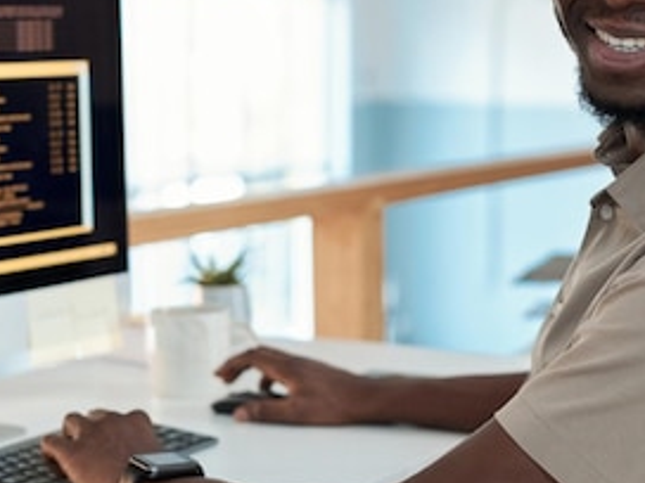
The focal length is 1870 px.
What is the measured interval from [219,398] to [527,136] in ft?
34.9

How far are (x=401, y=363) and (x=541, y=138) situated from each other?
33.8 ft

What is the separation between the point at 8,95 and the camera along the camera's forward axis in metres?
1.92

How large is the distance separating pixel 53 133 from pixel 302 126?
10.7 meters

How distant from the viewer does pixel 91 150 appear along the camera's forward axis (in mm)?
2039

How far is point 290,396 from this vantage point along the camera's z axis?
1.93 meters

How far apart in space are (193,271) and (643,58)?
0.87 m

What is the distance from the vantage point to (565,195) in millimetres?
11785

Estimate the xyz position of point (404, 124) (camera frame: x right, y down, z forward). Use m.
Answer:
(0.58, -0.83, 13.22)

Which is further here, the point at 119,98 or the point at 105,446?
the point at 119,98

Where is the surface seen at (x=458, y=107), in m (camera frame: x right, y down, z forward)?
(0.94, -0.93, 12.93)

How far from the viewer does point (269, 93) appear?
40.1 ft

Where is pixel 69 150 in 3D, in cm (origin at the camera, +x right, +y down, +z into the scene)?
(-27, -10, 201)

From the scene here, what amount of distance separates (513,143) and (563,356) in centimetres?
1137

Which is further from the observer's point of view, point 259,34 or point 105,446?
point 259,34

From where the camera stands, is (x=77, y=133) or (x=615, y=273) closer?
(x=615, y=273)

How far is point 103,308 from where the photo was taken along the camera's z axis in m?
2.08

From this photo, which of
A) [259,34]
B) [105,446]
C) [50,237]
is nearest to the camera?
[105,446]

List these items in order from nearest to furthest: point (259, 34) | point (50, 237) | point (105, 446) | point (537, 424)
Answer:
point (537, 424)
point (105, 446)
point (50, 237)
point (259, 34)

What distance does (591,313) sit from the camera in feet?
4.63

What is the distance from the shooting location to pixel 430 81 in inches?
515

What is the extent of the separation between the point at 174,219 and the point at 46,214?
837mm

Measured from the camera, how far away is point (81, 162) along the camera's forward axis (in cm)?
203
